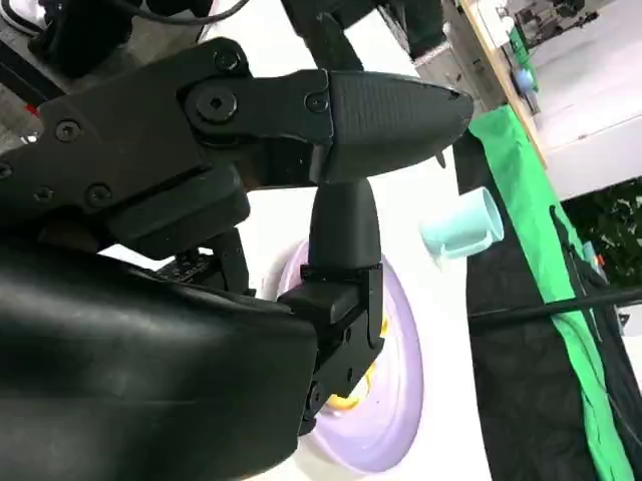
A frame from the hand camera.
> Compare the depth of the surface at column 269, row 194 and the surface at column 338, row 415; which is closer to the camera? Reply in plain English.
The surface at column 338, row 415 sits closer.
> Compare the depth of the surface at column 362, row 397 and the surface at column 33, row 23; which is closer to the camera? Reply in plain English.
The surface at column 362, row 397 sits closer.
> Compare the depth of the surface at column 338, row 404 and the surface at column 290, row 196; which is closer to the camera? Reply in plain English.
The surface at column 338, row 404 sits closer.
> Tell me the distance from the viewpoint to the surface at column 288, row 275. Report lengths in cm. Reply in plain English.
It's 27.5 centimetres away.
> How far is it from the surface at column 338, row 404 over to the surface at column 269, row 194 in cm? Reply in plain English.
Best guess: 17.1 centimetres.
